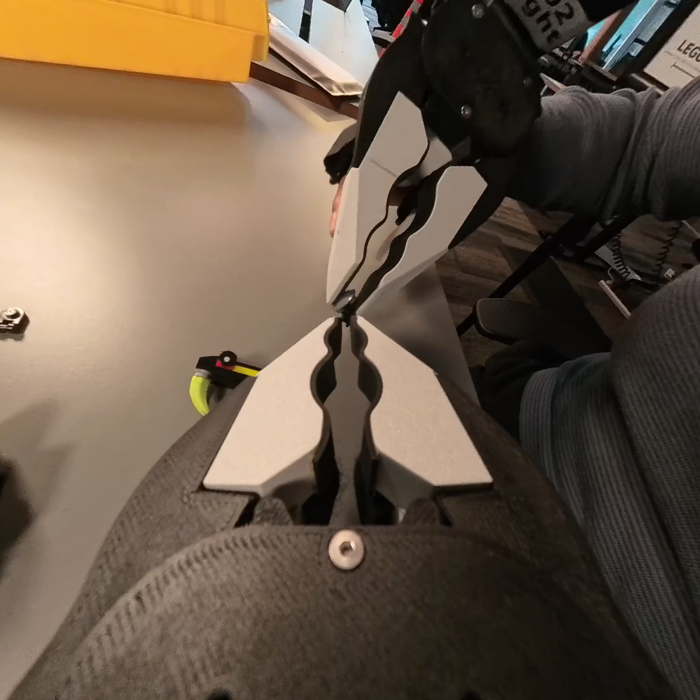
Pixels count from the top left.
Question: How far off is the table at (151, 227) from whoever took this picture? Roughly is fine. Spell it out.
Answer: twenty centimetres

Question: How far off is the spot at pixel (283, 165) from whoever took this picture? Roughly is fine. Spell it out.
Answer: thirty-one centimetres

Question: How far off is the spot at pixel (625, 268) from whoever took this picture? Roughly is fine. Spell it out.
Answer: two hundred twelve centimetres

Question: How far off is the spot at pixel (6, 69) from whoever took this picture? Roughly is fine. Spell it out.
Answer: twenty-four centimetres

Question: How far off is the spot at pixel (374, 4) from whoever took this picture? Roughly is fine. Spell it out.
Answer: three hundred seventeen centimetres

